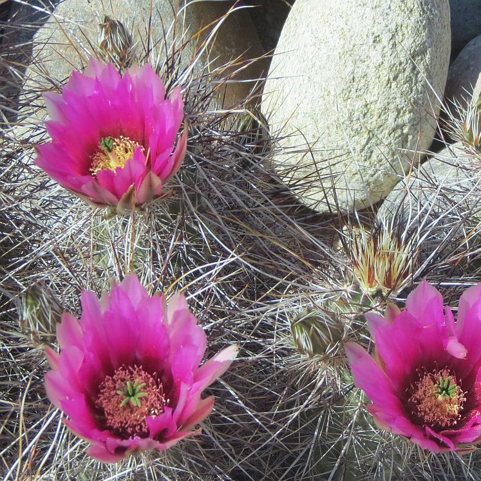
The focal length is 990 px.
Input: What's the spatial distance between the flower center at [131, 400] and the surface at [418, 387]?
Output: Roughly 10.0 centimetres.
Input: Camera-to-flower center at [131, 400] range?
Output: The camera is 32.6 centimetres from the flower center at [131, 400].
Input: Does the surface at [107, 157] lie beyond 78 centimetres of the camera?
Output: nope
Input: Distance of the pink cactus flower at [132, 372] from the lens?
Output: Depth: 33.5 centimetres.
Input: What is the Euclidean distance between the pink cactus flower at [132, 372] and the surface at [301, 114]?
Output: About 28.4 centimetres apart.
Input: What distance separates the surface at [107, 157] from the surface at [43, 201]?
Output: It's about 7.0 centimetres.
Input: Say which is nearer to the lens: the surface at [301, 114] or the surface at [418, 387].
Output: The surface at [418, 387] is closer.
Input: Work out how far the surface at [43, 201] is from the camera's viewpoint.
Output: Close to 41.1 centimetres.
